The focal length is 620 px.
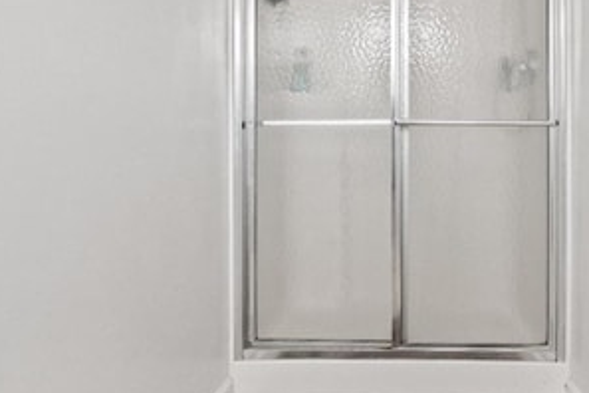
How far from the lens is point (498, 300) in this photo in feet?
7.11

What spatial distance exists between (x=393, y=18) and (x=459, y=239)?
0.82 metres

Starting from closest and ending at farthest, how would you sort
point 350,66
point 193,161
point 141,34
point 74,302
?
point 74,302
point 141,34
point 193,161
point 350,66

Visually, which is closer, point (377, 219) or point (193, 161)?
point (193, 161)

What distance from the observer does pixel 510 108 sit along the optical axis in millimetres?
2063

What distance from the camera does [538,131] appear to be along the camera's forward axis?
204 centimetres

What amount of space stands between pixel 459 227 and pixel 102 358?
130 centimetres

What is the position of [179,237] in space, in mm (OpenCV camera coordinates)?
(-290, 100, 1728)

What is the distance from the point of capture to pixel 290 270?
90.8 inches

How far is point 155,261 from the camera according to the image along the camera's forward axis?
157cm

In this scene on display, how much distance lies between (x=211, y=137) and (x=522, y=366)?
49.9 inches

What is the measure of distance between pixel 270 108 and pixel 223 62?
0.25 metres

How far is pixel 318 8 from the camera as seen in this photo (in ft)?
7.08

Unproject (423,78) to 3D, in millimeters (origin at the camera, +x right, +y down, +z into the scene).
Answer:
(460, -419, 2114)

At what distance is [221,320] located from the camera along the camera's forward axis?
212 cm

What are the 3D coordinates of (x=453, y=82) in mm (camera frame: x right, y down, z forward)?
(564, -404, 2095)

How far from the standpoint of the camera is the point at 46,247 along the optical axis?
1.12 metres

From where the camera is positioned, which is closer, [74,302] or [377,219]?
[74,302]

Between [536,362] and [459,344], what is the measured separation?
27 cm

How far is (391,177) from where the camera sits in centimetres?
219

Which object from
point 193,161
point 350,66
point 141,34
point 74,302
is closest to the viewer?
point 74,302

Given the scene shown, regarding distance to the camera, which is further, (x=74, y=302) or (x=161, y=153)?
(x=161, y=153)

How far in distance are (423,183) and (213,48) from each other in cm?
86
